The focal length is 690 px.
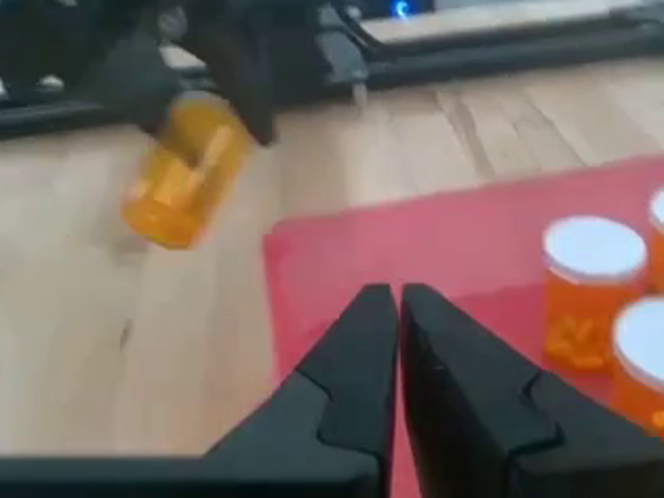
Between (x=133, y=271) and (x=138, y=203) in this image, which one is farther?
(x=133, y=271)

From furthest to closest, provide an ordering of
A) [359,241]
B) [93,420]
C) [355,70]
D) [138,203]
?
1. [355,70]
2. [359,241]
3. [93,420]
4. [138,203]

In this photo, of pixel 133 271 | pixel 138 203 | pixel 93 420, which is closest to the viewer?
pixel 138 203

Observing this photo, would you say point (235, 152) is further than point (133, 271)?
No

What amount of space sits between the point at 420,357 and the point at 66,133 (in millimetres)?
608

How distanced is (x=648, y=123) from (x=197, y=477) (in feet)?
1.871

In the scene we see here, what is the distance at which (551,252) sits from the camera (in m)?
0.320

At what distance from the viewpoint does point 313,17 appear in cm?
60.4

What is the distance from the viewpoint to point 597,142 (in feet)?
1.690

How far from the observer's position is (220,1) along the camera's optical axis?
0.979ft

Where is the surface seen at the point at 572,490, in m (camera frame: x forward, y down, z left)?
(0.045, 0.016, -0.016)

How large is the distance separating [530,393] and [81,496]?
0.045 meters

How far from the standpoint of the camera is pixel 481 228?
0.394 meters

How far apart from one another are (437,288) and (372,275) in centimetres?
3.8

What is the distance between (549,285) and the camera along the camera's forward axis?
1.085ft

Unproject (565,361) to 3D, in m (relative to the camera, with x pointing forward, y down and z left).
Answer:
(0.343, 0.057, -0.119)

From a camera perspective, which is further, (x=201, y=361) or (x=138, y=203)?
(x=201, y=361)

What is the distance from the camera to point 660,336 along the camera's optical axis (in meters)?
0.269

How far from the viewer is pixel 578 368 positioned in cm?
33.8

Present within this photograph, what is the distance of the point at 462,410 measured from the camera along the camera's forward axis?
6.9cm

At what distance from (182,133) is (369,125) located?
0.911ft

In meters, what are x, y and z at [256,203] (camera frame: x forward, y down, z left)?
(0.498, -0.034, 0.056)

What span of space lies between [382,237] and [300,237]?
0.156 feet
